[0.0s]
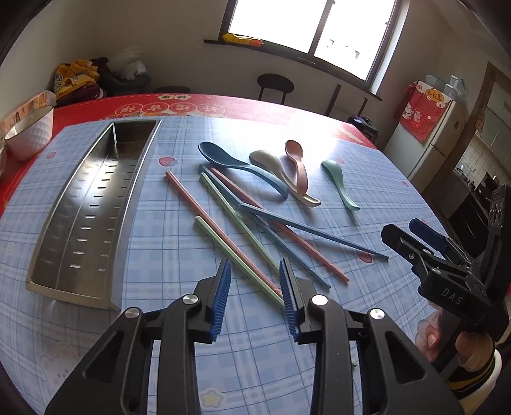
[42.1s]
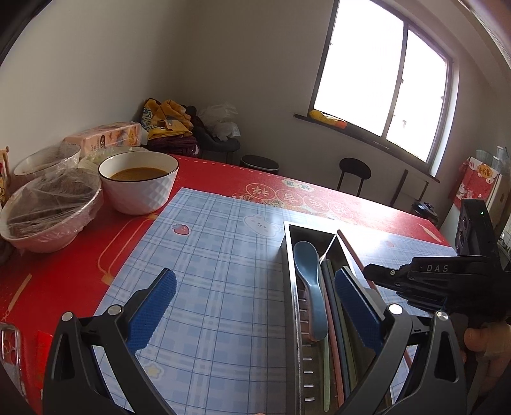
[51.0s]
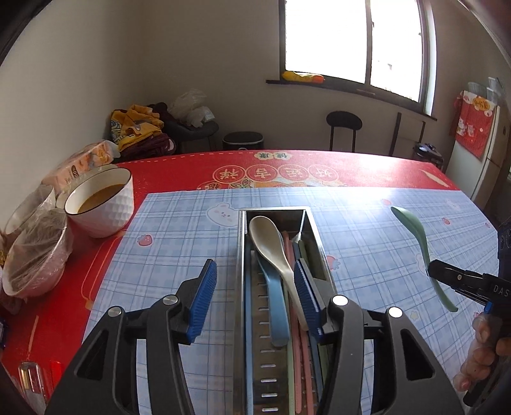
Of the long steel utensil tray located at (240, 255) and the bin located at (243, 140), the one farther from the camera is the bin.
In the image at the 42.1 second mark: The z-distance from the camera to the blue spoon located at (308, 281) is 22.2cm.
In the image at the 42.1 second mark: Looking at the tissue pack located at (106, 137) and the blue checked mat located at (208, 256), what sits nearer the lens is the blue checked mat.
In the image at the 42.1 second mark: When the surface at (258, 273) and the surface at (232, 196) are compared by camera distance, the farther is the surface at (232, 196).
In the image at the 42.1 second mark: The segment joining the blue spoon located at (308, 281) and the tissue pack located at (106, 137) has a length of 59.5cm.
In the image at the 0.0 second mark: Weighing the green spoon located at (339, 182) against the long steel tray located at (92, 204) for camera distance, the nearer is the long steel tray.
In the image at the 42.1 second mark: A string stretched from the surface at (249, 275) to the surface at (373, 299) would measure 18.4cm.
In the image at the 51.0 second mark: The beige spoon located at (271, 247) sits 22.5cm from the camera.
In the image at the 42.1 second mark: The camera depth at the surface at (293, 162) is 125.1cm.
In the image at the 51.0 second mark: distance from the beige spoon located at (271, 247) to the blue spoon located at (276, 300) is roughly 6.7cm
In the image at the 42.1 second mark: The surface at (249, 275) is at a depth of 24.0cm.
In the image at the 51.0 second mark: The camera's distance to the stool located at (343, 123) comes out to 105.6cm.
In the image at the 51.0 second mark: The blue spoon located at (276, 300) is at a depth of 17.3cm.
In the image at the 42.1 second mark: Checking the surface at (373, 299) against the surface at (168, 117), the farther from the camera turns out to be the surface at (168, 117).
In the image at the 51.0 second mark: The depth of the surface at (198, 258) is 24.5cm.
